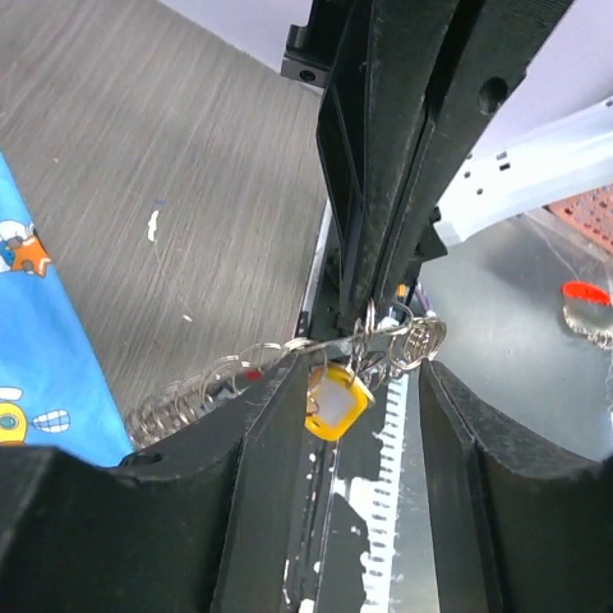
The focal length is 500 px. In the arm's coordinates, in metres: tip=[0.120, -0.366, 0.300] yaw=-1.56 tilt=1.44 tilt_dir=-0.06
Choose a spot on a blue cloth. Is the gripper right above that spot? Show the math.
Blue cloth: at (33, 388)
Spot straight below the gripper: (167, 504)
Error right in the image: about -0.104 m
Error up in the image: about 0.062 m
Image right, in the arm's axes = (cos(yaw), sin(yaw)) = (cos(-1.56), sin(-1.56)) = (0.011, -1.000)
Image up, in the arm's axes = (-sin(yaw), cos(yaw)) = (1.000, 0.011)
Move = error right * image right + error up * image up = -0.104 * (0.011, -1.000) + 0.062 * (1.000, 0.011) = (0.061, 0.105) m
Target = tip + move = (0.120, -0.366) + (0.061, 0.105) = (0.181, -0.261) m
Length of the move = sqrt(0.061^2 + 0.105^2) = 0.121 m
Lined up (within 0.02 m)? 0.121 >= 0.02, so no
